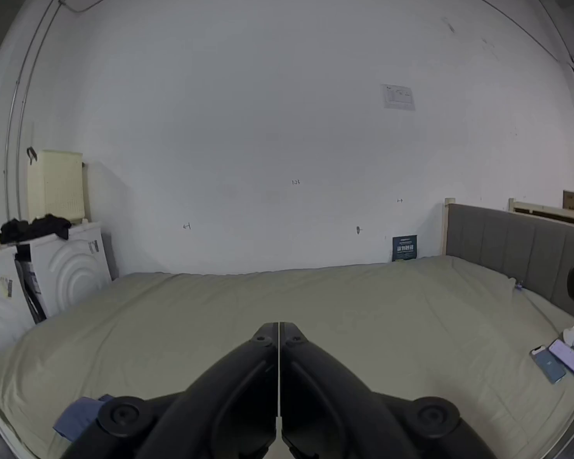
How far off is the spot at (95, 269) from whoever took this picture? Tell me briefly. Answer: Roughly 39 in.
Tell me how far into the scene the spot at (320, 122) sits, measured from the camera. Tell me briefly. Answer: Somewhere near 45 in.
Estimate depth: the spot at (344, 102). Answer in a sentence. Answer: Its depth is about 44 in.
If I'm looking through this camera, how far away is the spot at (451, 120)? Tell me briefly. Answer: Estimated at 44 in.
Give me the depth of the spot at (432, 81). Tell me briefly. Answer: Around 42 in.
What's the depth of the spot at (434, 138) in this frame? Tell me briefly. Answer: Roughly 45 in.
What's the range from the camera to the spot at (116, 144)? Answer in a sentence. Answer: The spot at (116, 144) sits about 44 in away.
